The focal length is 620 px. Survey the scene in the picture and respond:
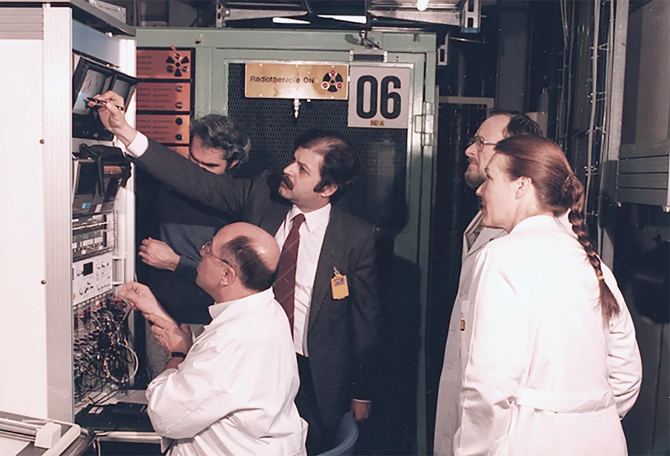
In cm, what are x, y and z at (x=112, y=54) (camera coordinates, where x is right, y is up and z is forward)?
(-78, 61, 219)

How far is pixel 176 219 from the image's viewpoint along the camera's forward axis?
2.63 metres

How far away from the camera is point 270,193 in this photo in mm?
2648

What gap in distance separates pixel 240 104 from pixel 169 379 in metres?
1.37

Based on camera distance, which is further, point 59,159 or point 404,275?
point 404,275

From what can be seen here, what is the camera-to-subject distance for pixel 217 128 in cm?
263

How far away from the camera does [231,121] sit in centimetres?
264

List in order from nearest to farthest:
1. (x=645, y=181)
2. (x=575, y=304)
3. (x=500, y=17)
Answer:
(x=575, y=304)
(x=645, y=181)
(x=500, y=17)

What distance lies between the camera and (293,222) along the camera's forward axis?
2617 millimetres

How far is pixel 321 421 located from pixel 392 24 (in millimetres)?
1679

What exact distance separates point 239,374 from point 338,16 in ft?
6.07

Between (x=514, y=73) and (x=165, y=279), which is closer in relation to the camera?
(x=165, y=279)

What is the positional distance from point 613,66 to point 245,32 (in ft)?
4.82

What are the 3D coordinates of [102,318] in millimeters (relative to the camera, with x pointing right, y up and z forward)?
(-821, -321, 2197)

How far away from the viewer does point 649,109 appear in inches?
95.7

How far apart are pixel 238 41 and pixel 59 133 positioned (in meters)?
1.07

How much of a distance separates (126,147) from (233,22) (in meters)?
0.90

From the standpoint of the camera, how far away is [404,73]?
258 centimetres

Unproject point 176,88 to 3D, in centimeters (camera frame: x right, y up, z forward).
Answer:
(-67, 58, 260)

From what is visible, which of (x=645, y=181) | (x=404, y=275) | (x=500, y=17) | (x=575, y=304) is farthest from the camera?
(x=500, y=17)

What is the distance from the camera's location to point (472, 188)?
11.6ft

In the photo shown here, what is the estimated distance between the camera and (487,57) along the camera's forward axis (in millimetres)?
3732

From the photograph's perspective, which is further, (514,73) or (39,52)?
(514,73)
